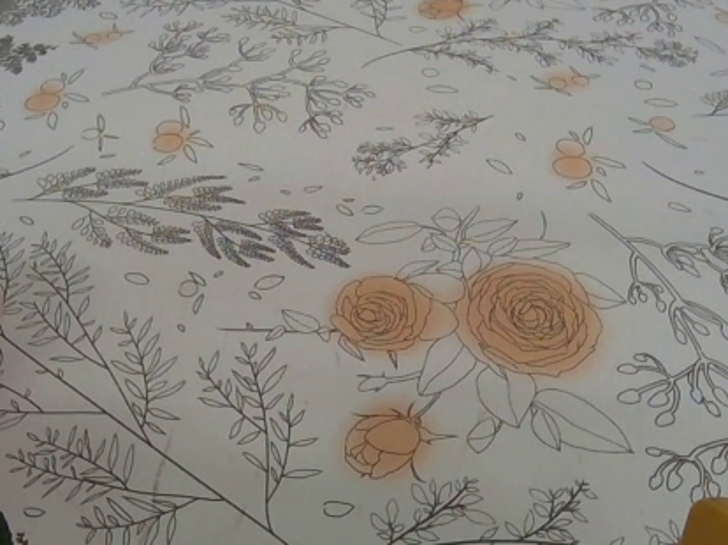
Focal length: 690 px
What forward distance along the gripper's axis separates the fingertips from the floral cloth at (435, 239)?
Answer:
13 cm
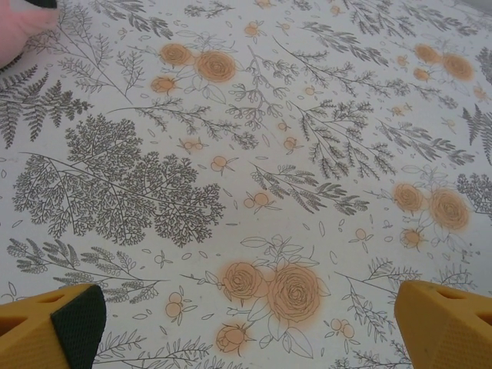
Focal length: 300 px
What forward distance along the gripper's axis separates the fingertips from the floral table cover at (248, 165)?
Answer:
18 cm
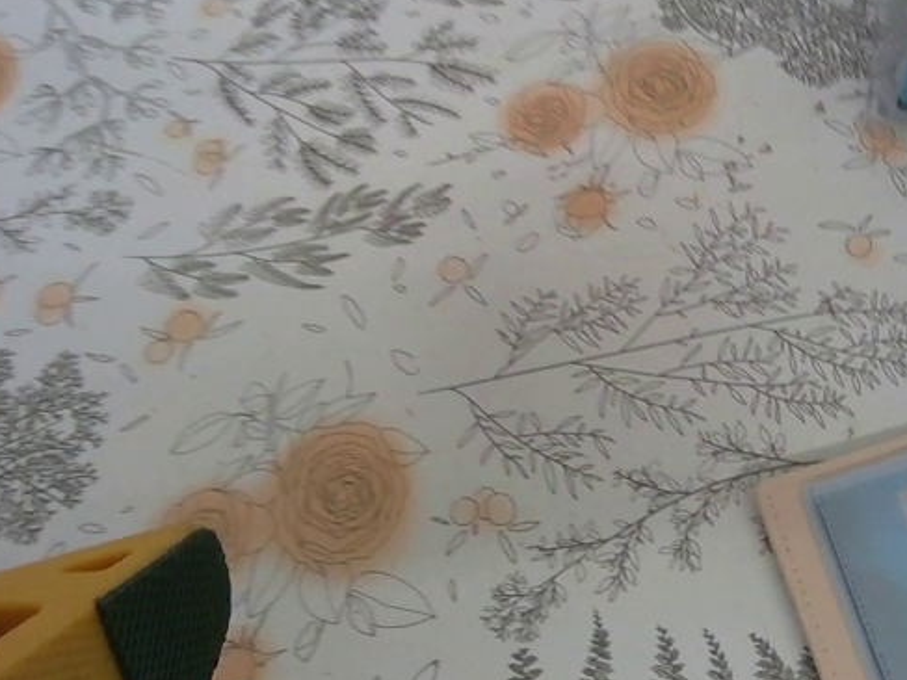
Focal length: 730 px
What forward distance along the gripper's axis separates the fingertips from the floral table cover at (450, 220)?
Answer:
16 cm
